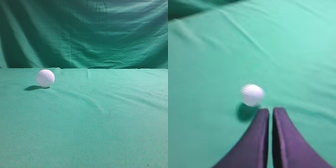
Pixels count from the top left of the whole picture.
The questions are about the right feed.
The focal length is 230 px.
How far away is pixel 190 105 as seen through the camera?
0.45m

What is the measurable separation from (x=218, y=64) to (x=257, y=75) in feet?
0.32

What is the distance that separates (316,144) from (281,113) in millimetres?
288

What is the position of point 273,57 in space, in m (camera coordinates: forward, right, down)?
(0.529, 0.050, -0.062)

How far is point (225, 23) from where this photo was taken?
64.7 centimetres

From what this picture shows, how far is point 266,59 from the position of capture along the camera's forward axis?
524 mm

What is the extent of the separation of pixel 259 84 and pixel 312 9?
1.166 ft

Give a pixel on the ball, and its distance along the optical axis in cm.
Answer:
(252, 94), 40.7 cm

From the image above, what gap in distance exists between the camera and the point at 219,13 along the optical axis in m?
0.69

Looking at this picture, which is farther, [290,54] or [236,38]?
[236,38]

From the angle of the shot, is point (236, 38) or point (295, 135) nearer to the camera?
point (295, 135)

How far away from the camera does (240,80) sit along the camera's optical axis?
0.48 m

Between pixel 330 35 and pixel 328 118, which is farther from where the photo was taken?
pixel 330 35

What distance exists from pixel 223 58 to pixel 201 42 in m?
0.10

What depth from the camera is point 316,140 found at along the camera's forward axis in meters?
0.38

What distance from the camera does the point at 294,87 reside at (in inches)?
18.05

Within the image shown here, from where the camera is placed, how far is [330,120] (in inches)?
15.72

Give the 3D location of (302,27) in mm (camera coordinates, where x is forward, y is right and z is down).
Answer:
(612, 139, -156)
